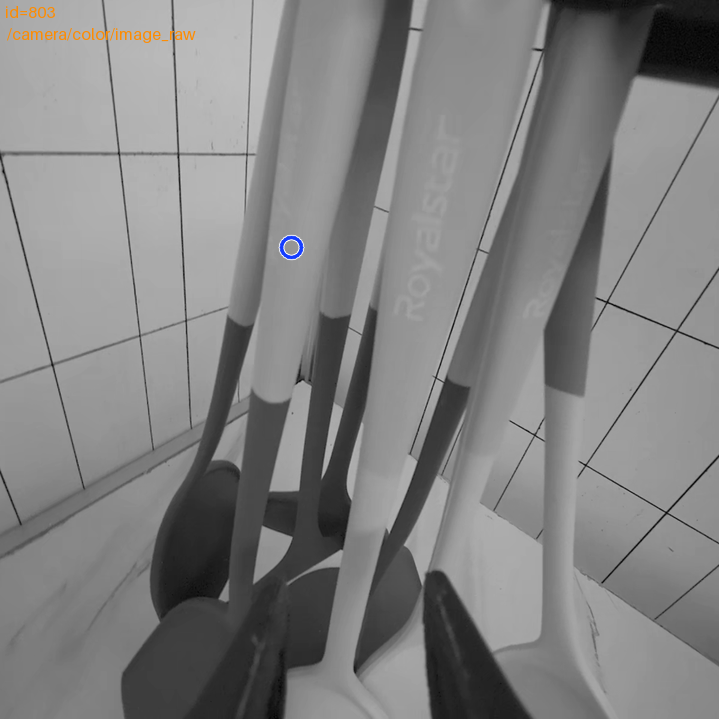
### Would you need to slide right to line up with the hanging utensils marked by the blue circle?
No

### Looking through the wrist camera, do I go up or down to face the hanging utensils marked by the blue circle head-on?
Up

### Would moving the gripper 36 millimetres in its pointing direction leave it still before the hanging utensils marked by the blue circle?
No

